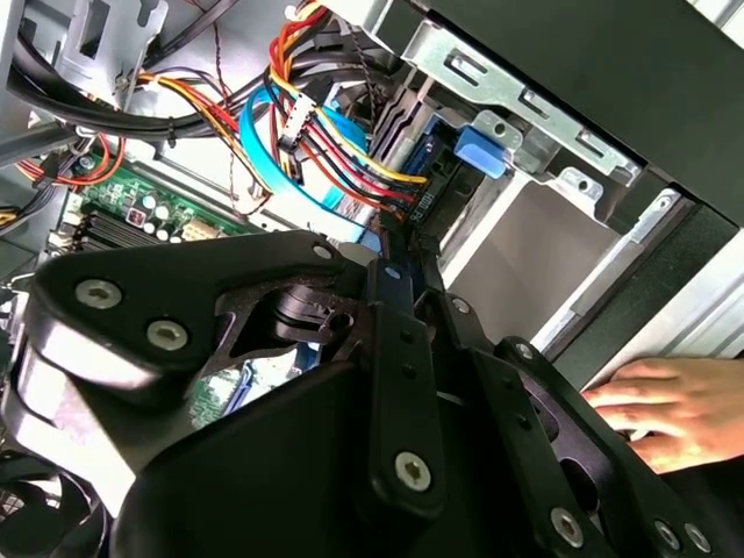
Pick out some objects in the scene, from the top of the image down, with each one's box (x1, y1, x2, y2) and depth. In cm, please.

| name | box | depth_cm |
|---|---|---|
| black cable | [143, 0, 239, 70] | 25.5 |
| silver metal bracket | [56, 0, 169, 108] | 21.8 |
| multicolored wire bundle | [265, 1, 427, 214] | 15.4 |
| black cable | [8, 15, 391, 142] | 18.0 |
| silver metal bracket | [402, 21, 641, 186] | 12.7 |
| multicolored wire bundle | [138, 71, 272, 195] | 22.0 |
| blue flat cable | [239, 87, 365, 242] | 15.6 |
| silver metal bracket | [471, 110, 523, 152] | 14.5 |
| blue plastic latch | [455, 128, 507, 179] | 14.6 |
| multicolored wire bundle | [17, 135, 126, 187] | 27.3 |
| green circuit board | [79, 169, 256, 237] | 29.7 |
| green circuit board | [189, 369, 242, 429] | 37.6 |

